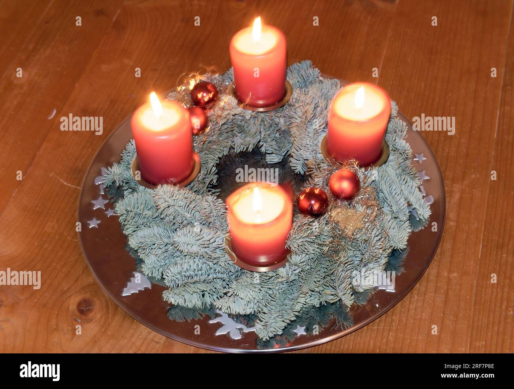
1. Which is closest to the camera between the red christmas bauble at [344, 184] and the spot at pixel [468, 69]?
the red christmas bauble at [344, 184]
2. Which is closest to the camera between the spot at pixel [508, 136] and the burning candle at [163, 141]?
the burning candle at [163, 141]
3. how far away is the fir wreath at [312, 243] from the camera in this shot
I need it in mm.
790 mm
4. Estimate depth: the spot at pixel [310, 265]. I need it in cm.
79.3 cm
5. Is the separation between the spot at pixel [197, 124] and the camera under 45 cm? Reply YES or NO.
NO
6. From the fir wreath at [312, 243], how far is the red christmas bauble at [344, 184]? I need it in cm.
6.3 cm
